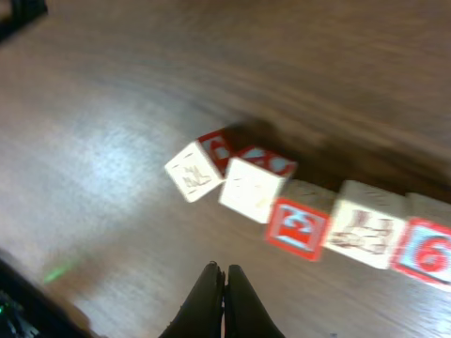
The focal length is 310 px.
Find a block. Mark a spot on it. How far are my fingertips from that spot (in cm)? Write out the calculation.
Where the fingertips would meet: pixel (221, 280), depth ≈ 9.5 cm
Block: pixel (369, 209), depth ≈ 14.1 cm
Ahead = object depth − fingertip depth = 14.1 − 9.5 = 4.6 cm
Right of the fingertips ≈ 6.9 cm
Down from the fingertips ≈ -1.6 cm
Total distance = √(ahead² + right² + down²) = √(4.6² + 6.9² + (-1.6)²) = 8.4 cm
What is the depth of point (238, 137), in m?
0.196
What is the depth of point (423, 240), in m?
0.134
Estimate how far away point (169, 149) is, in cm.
22.5
